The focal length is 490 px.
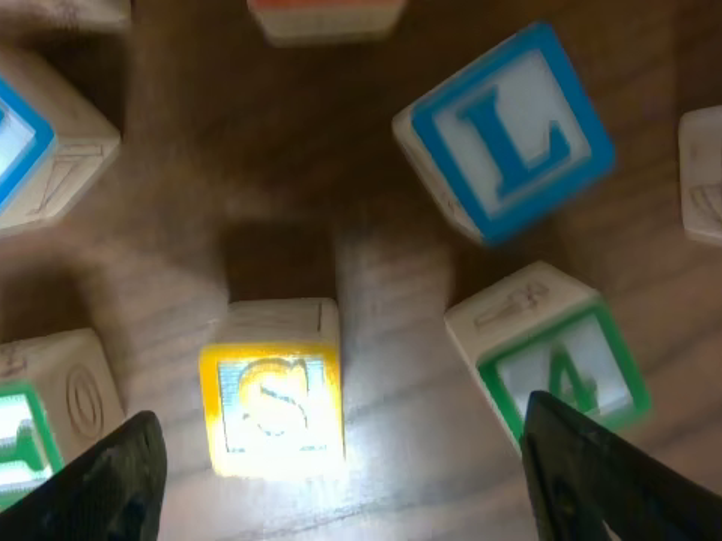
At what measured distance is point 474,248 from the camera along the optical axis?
0.130 meters

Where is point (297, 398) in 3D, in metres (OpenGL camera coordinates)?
(-0.014, -0.027, -0.104)

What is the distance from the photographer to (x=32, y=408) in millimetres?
102

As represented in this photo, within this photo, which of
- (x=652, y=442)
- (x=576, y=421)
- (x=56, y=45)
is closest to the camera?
(x=576, y=421)

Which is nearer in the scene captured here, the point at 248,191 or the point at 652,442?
the point at 248,191

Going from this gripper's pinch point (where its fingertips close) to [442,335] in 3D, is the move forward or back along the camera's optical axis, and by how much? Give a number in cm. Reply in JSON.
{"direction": "forward", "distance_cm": 4.0}

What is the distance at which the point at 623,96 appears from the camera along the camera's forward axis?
12.3 cm

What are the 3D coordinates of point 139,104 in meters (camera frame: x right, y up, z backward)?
(-0.055, 0.041, -0.117)

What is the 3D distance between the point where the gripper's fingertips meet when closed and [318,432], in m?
0.012

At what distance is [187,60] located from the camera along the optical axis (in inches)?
4.53

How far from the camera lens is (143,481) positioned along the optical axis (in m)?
0.085

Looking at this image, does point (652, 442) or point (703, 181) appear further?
point (652, 442)

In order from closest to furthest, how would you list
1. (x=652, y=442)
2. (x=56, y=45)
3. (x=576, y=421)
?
(x=576, y=421) → (x=56, y=45) → (x=652, y=442)

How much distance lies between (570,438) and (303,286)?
7.3cm

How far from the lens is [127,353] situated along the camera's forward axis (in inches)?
5.17

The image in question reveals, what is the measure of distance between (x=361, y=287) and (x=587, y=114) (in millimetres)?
66

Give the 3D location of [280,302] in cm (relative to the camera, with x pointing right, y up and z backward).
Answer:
(-2.1, -0.9, -12.7)

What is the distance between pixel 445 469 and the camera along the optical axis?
0.475ft

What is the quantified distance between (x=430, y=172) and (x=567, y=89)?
2.9 cm

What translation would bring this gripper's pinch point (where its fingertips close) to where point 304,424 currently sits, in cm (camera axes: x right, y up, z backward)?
(-0.6, 0.1, -1.1)

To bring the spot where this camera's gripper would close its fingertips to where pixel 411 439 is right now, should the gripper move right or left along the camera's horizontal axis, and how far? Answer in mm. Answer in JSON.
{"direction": "right", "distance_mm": 20}

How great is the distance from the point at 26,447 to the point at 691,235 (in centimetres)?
16.9

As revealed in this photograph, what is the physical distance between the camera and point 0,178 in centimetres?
9.0

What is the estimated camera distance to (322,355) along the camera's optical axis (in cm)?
10.2

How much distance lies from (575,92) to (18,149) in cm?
10.6

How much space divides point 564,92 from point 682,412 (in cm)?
10.5

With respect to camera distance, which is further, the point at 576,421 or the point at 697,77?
the point at 697,77
